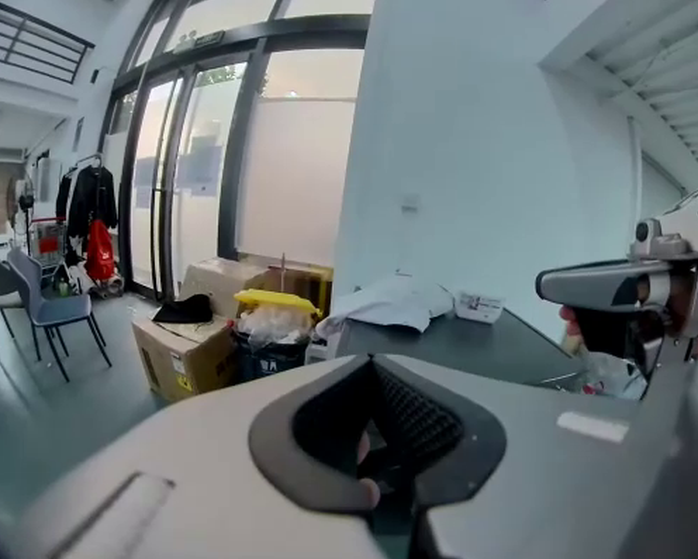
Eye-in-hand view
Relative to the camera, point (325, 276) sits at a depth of one hundred fifty-eight centimetres.
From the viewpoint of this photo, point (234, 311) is one hundred eleven centimetres away.
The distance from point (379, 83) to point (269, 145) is ninety centimetres.
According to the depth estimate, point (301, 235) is one hundred fifty centimetres from the camera.
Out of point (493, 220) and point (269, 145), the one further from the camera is point (269, 145).
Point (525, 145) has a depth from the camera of eighty-five centimetres.
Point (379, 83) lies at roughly eighty-eight centimetres from the camera.
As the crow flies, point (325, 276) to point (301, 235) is thirty-five centimetres.
